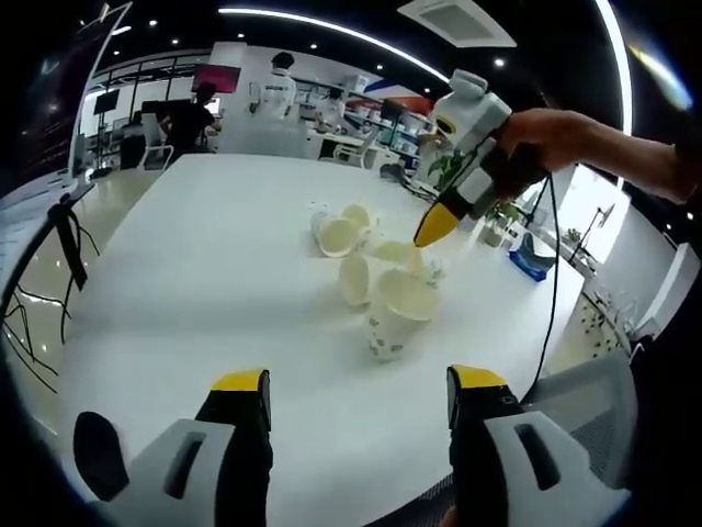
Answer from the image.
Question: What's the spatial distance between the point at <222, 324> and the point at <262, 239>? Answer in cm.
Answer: ~20.3 centimeters

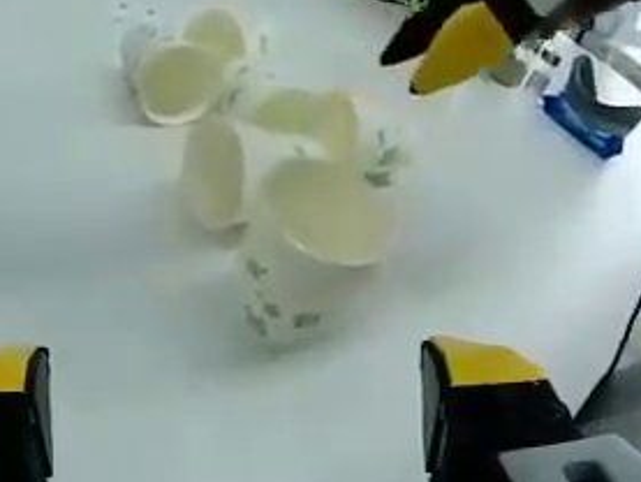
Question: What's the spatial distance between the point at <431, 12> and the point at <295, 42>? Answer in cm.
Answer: ~37.8 centimeters

